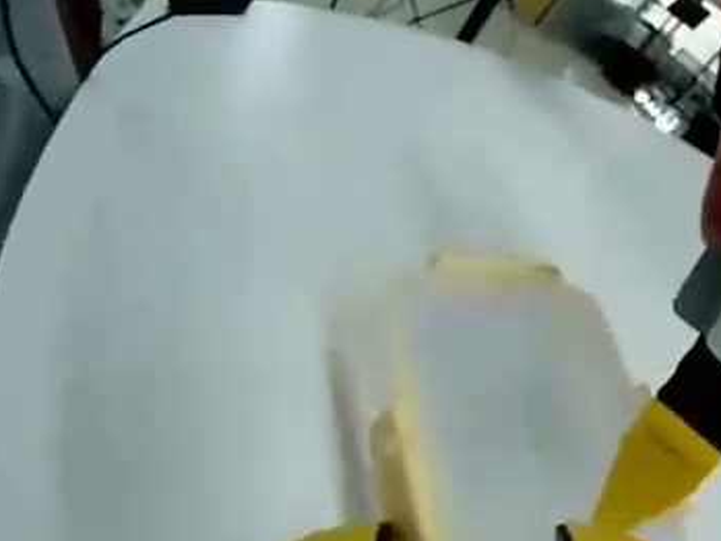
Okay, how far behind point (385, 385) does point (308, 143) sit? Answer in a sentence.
Measured from the camera, point (308, 143) sits behind point (385, 385) by 10.0 cm.
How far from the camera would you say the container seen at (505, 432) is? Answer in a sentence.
The distance between the lens and the container seen at (505, 432) is 20.2 cm.
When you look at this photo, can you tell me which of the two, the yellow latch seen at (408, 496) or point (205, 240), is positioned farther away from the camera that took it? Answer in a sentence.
Between the yellow latch seen at (408, 496) and point (205, 240), the one lying at greater depth is point (205, 240).
